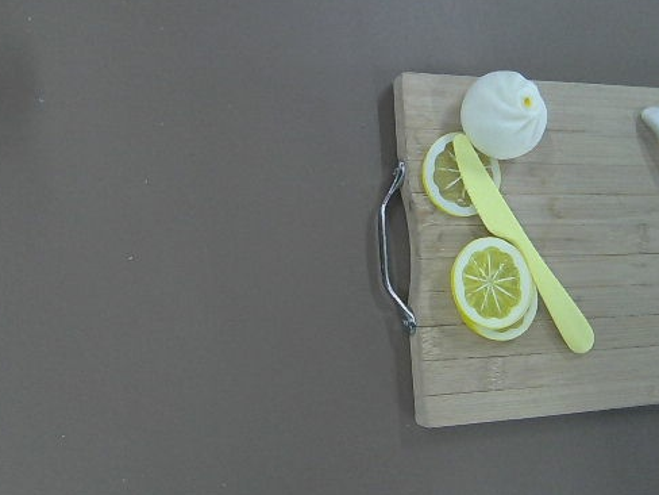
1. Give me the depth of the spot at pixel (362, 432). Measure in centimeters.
Looks like 40.8cm.
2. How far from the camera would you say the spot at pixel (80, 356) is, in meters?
Maybe 0.364m.
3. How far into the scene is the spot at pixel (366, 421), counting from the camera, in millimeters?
Roughly 410mm.
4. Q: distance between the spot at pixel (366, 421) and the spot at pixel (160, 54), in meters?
Around 0.273m, point to point.
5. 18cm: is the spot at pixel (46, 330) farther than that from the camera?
yes
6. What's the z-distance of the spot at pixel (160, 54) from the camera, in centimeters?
It's 40.3cm away.
